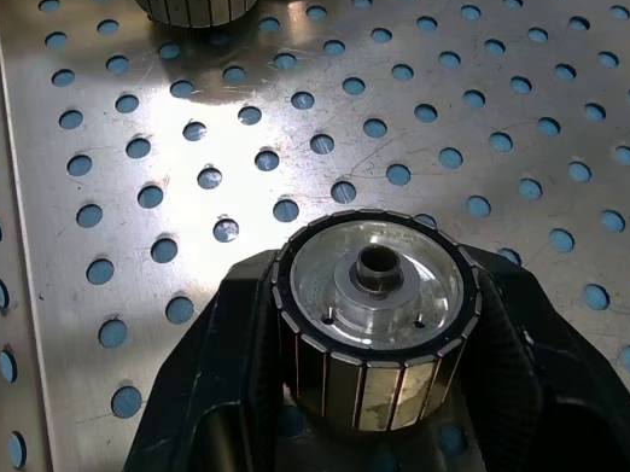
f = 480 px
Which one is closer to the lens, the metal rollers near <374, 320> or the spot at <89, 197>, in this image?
The metal rollers near <374, 320>.

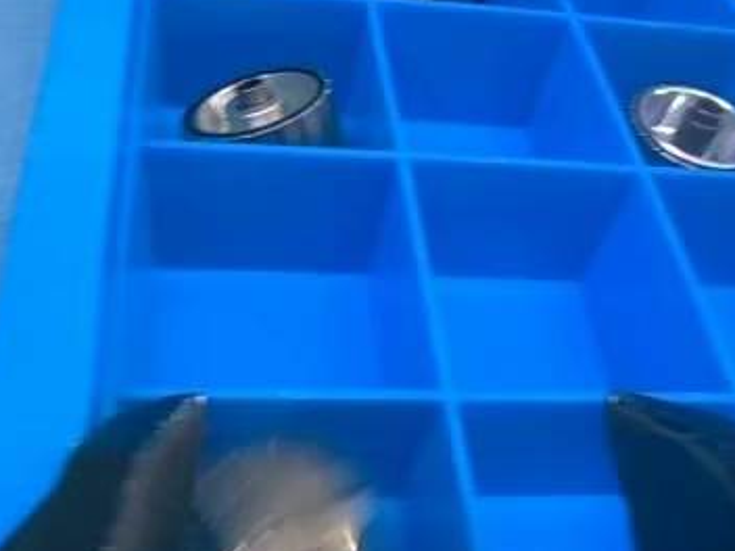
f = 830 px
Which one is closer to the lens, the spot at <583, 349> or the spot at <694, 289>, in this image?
The spot at <694, 289>.

